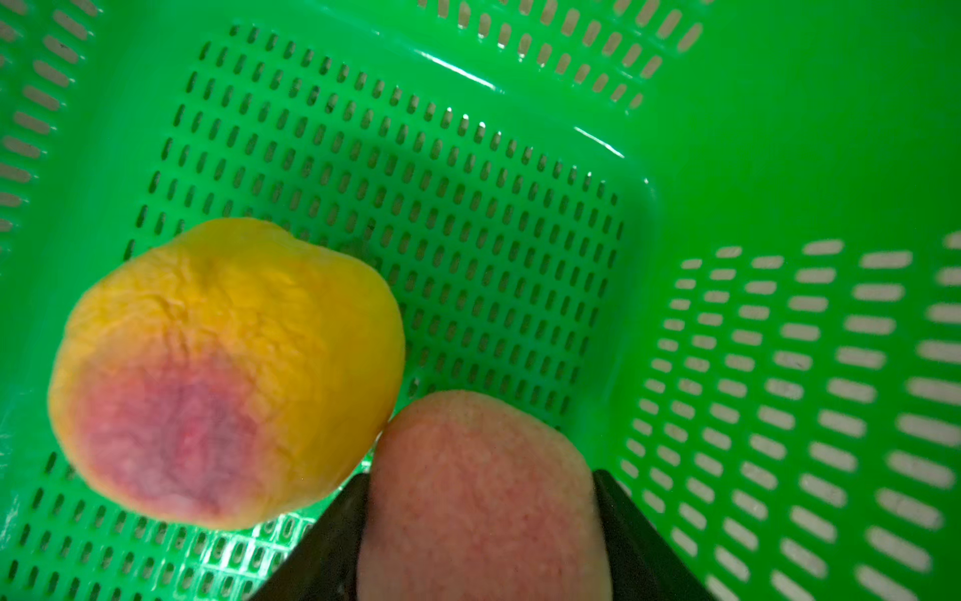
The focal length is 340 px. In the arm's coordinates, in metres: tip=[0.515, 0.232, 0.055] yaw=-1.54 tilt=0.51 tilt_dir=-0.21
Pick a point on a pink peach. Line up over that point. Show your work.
Pink peach: at (484, 495)
Spot straight below the gripper: (480, 491)
Error right in the image ≈ -0.004 m
Error up in the image ≈ 0.013 m
Image right, in the arm's axes = (cos(yaw), sin(yaw)) = (cos(-1.54), sin(-1.54)) = (0.031, -1.000)
Image up, in the arm's axes = (-sin(yaw), cos(yaw)) = (1.000, 0.031)
Move = error right * image right + error up * image up = -0.004 * (0.031, -1.000) + 0.013 * (1.000, 0.031) = (0.013, 0.004) m
Target = tip + move = (0.515, 0.232) + (0.013, 0.004) = (0.528, 0.236) m
Distance to move = sqrt(0.013^2 + 0.004^2) = 0.014 m
Lined up already (within 0.02 m)? 0.014 < 0.02, so yes
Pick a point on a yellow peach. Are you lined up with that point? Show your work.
Yellow peach: at (223, 365)
Spot straight below the gripper: (480, 491)
Error right in the image ≈ -0.051 m
Error up in the image ≈ 0.039 m
Image right, in the arm's axes = (cos(yaw), sin(yaw)) = (cos(-1.54), sin(-1.54)) = (0.031, -1.000)
Image up, in the arm's axes = (-sin(yaw), cos(yaw)) = (1.000, 0.031)
Move = error right * image right + error up * image up = -0.051 * (0.031, -1.000) + 0.039 * (1.000, 0.031) = (0.037, 0.052) m
Target = tip + move = (0.515, 0.232) + (0.037, 0.052) = (0.552, 0.284) m
Distance to move = sqrt(0.037^2 + 0.052^2) = 0.064 m
Lined up (within 0.02 m)? 0.064 >= 0.02, so no
